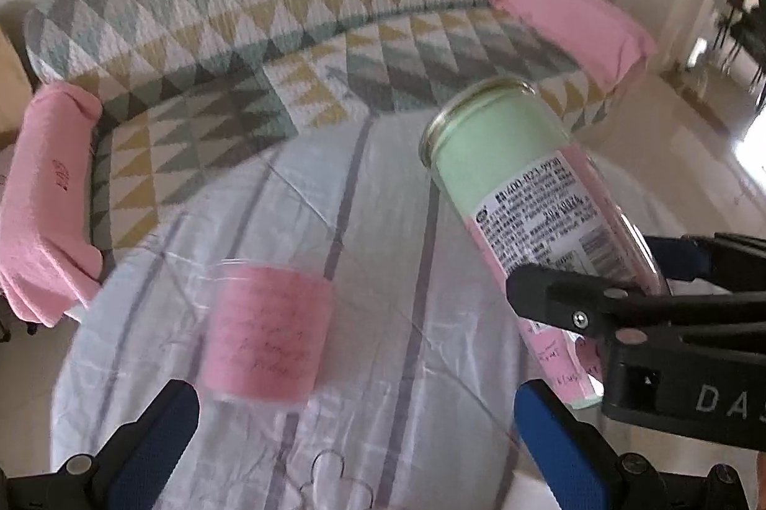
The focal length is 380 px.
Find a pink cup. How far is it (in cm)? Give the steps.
Pixel: (270, 316)
Edge pixels: (254, 400), (280, 266)
Size in pixels = √((280 - 254)² + (400 - 266)²) = 136 px
True size ≈ 6.7 cm
Distance from the camera = focal length · true size / size in pixels = 380 · 6.7 / 136 = 18.7 cm
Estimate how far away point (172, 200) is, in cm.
71.2
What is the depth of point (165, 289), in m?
0.24
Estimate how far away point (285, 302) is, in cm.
18.1
